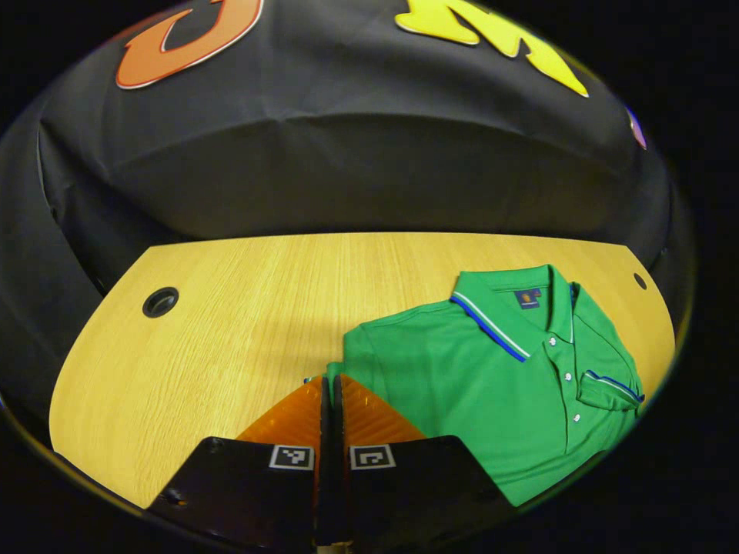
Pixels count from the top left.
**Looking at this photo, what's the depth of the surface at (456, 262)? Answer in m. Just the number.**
0.277

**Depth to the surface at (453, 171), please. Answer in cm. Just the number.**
27.6

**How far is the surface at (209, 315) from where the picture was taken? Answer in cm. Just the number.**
19.8

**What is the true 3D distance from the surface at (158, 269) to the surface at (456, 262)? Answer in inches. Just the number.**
15.2

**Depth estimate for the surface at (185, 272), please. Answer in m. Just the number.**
0.239

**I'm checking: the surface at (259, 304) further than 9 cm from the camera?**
yep

